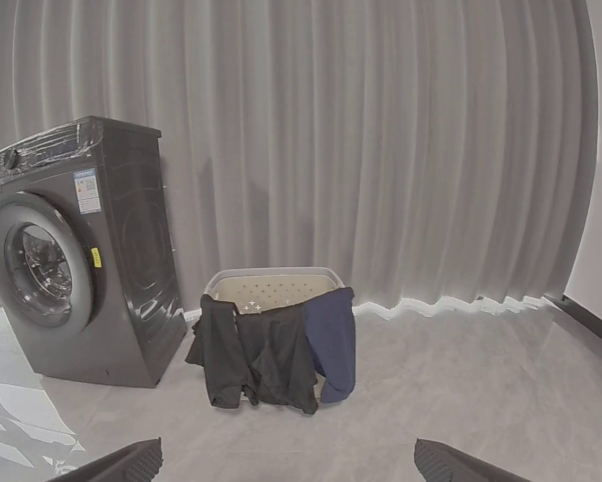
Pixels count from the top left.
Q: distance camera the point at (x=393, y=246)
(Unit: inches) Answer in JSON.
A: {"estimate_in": 49.0}
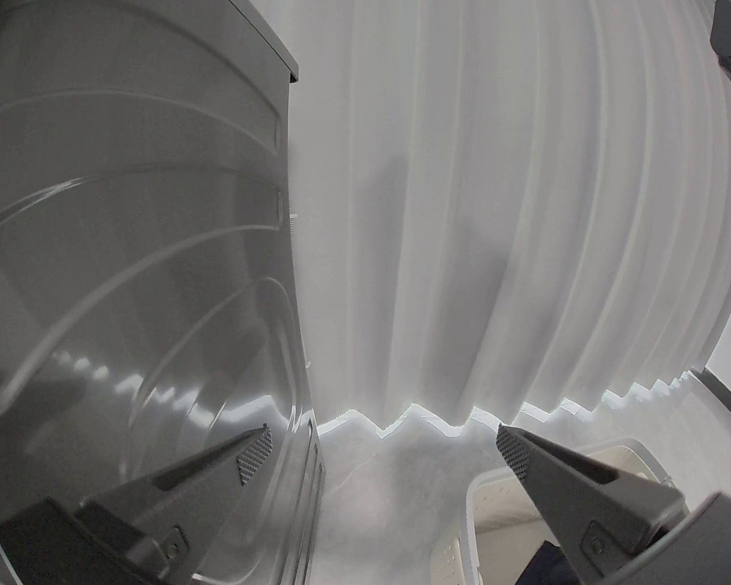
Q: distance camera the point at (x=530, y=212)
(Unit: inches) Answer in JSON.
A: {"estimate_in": 16.1}
